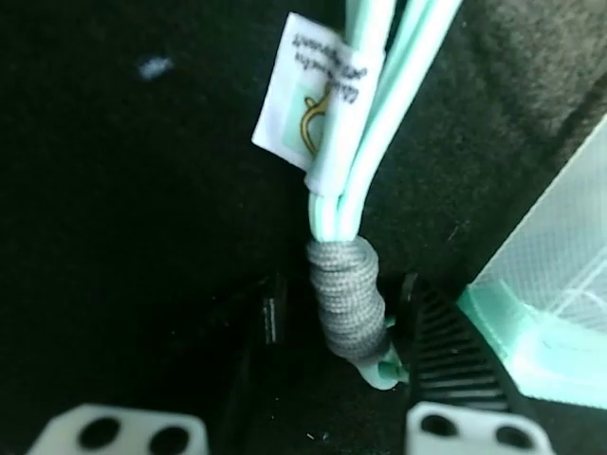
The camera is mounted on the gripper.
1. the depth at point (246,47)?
9.5cm
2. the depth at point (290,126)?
10.4cm
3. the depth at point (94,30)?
9.3cm
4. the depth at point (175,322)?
13.5cm
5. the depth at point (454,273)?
12.7cm
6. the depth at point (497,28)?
9.5cm
